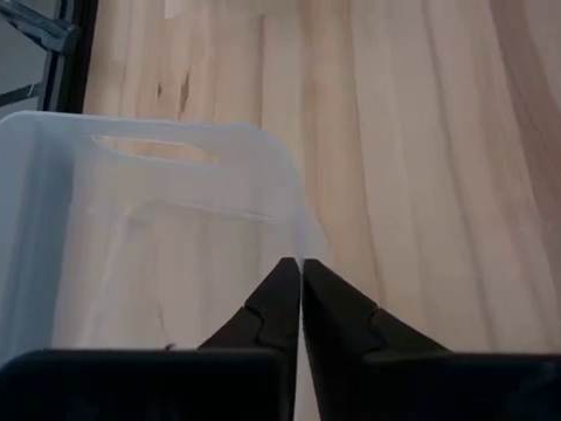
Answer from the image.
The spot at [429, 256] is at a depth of 14.5 centimeters.
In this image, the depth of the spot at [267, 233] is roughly 17.8 centimeters.
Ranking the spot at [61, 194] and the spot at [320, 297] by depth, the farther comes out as the spot at [61, 194].
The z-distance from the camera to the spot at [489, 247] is 13.9 centimeters.
